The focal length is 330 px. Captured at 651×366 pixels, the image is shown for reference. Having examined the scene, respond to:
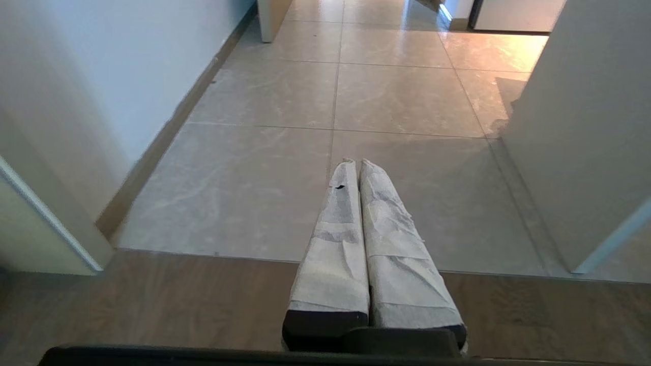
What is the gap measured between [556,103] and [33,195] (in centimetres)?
133.5

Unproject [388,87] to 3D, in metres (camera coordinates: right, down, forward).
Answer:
(0.305, -0.481, 1.574)

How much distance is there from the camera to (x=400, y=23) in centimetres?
221.4

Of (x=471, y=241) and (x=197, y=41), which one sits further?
(x=197, y=41)

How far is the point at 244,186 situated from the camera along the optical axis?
1081mm

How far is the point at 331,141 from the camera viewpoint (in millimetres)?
1264

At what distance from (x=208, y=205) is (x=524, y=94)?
112.7cm

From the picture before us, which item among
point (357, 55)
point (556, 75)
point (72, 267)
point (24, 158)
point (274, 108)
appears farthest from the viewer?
point (357, 55)

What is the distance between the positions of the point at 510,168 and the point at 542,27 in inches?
58.14

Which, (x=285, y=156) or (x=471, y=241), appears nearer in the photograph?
(x=471, y=241)

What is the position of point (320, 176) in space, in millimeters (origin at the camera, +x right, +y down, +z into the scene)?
(-16, -38, 1121)

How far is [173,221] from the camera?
0.971 m

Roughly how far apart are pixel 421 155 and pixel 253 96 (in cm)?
79.1

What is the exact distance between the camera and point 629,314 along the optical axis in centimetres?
80.0

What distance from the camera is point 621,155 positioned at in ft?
2.407

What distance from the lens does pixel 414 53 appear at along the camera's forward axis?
6.091 feet

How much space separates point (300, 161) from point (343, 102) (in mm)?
441

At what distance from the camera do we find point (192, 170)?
1127mm

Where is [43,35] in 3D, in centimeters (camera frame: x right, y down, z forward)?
(-60.4, -32.8, 70.8)

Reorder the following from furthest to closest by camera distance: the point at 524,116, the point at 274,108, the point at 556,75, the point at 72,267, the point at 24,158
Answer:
the point at 274,108 → the point at 524,116 → the point at 556,75 → the point at 72,267 → the point at 24,158

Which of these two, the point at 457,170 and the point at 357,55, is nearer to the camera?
the point at 457,170

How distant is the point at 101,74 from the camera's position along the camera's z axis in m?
0.878

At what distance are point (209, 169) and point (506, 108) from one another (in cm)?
128.5
